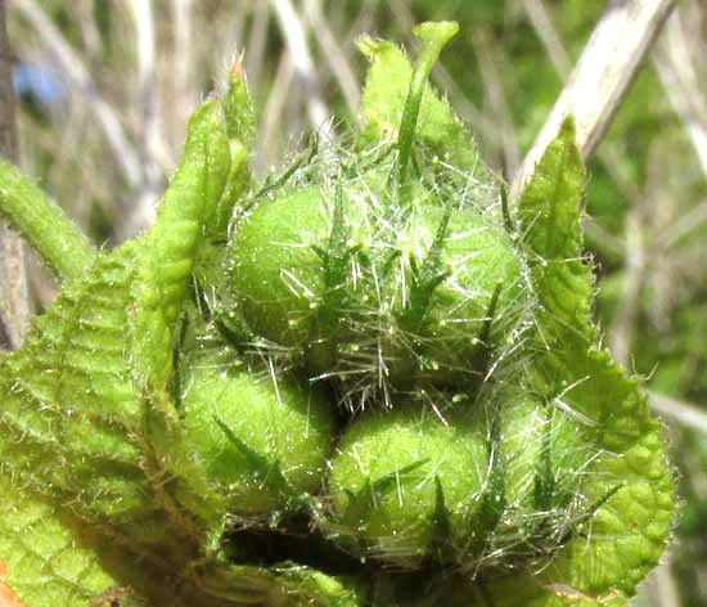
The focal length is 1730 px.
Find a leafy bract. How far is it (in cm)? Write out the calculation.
Position in the image: (593, 408)
Edge pixels: (562, 126), (616, 601)
Span in the image = √((616 - 562)² + (601 - 126)²) = 478 px
Physical span ≈ 1.5 cm
Distance from the camera = focal length · physical span / span in the image = 1730 · 1.5 / 478 = 5.4 cm
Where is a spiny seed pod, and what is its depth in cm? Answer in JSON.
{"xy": [377, 274], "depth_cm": 5.1}
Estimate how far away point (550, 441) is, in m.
0.053
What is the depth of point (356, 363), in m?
0.052
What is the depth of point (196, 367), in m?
0.053
